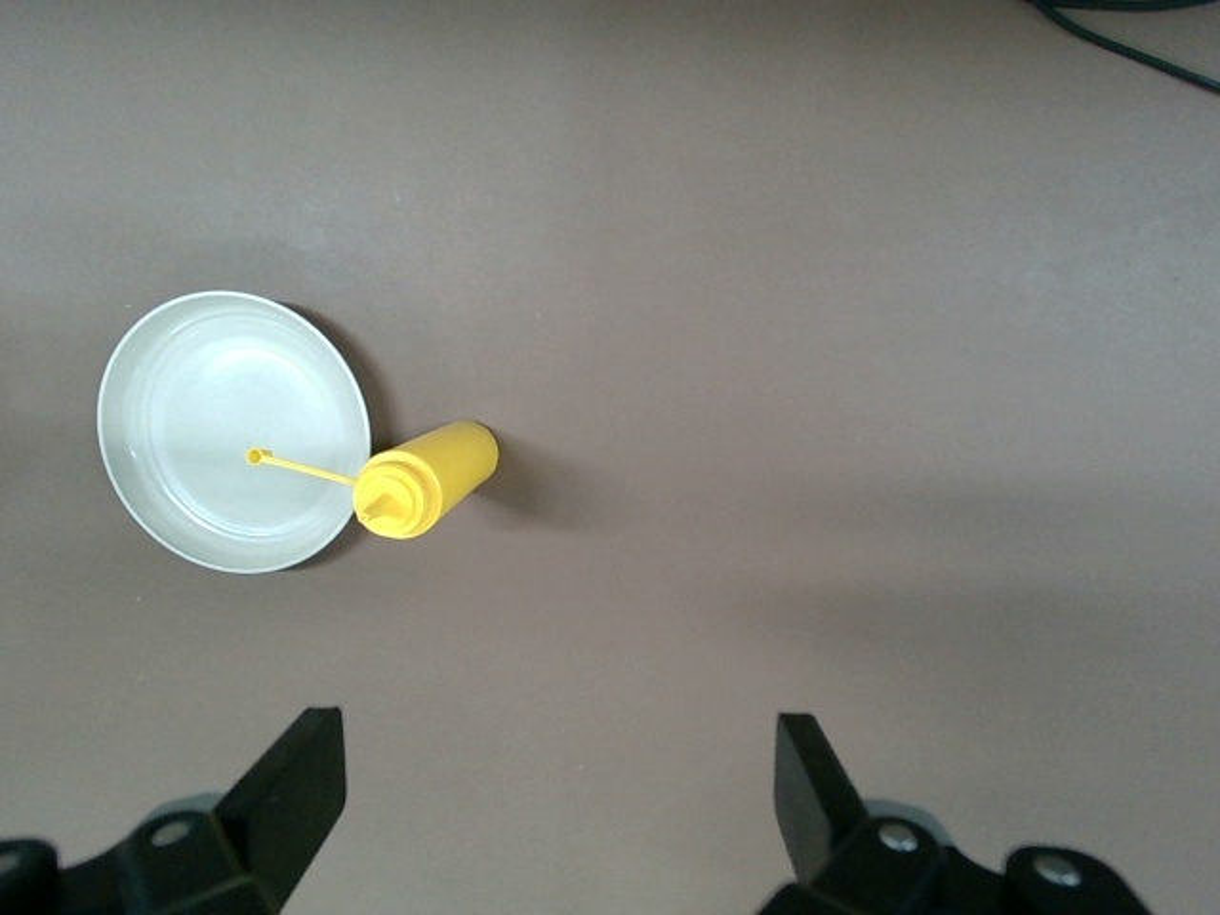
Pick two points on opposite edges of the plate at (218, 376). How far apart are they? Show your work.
Actual size ≈ 19.7 cm
Edge pixels: (192, 560), (270, 301)
Apparent size = sqrt((270 - 192)^2 + (560 - 301)^2) = 270 px
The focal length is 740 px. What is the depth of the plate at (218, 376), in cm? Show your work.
Distance = focal length * actual size / apparent size = 740 * 19.7 / 270 = 54.0 cm
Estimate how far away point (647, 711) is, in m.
0.549
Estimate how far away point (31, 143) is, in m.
0.514
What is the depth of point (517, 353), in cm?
51.0
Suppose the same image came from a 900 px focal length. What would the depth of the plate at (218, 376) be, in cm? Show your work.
Distance = focal length * actual size / apparent size = 900 * 19.7 / 270 = 65.7 cm
